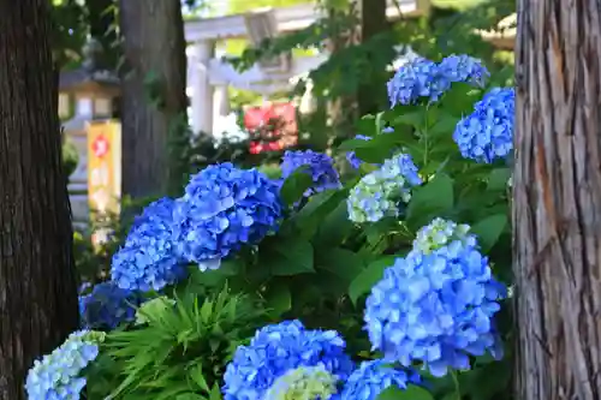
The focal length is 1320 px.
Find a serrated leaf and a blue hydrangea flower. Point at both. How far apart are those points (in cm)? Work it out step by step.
Serrated leaf: pixel (430, 201), depth ≈ 182.2 cm
Blue hydrangea flower: pixel (435, 309), depth ≈ 164.2 cm
Difference in the image plane ≈ 13.5 cm
Depth difference = 182.2 - 164.2 = 18.0 cm
Total distance = sqrt(difference in the image plane^2 + depth difference^2) = sqrt(13.5^2 + 18.0^2) = 22.5 cm
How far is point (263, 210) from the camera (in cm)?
185.9
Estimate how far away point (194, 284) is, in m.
1.927
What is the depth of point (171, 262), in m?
1.910
